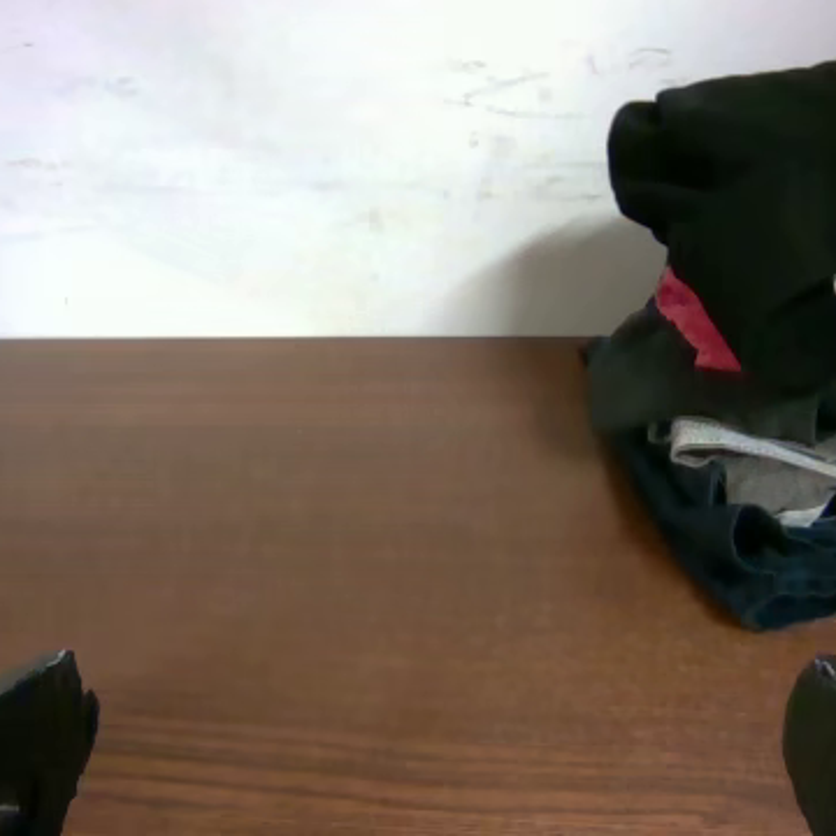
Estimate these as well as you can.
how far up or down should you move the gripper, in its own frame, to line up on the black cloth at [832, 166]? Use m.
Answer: 0.035 m up
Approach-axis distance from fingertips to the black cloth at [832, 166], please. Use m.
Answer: Approximately 0.271 m
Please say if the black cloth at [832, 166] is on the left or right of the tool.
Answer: Right
